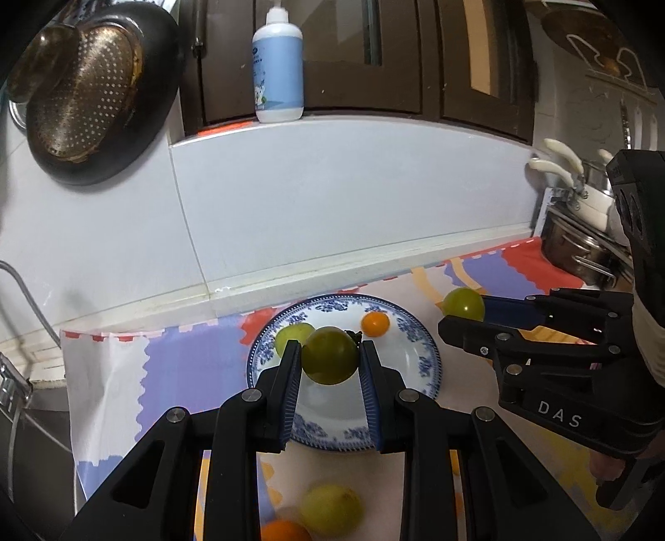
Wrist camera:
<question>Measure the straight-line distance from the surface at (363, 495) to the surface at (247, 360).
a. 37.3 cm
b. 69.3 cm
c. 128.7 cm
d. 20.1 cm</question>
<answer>d.</answer>
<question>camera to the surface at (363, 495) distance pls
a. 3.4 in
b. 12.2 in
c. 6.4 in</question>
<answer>c.</answer>
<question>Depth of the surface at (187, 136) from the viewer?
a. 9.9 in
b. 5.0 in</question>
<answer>a.</answer>
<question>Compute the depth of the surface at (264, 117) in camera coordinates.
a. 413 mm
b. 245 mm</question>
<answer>b.</answer>
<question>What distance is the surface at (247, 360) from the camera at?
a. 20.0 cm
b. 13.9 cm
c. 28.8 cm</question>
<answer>c.</answer>
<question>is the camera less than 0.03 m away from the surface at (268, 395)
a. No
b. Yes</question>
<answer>a.</answer>
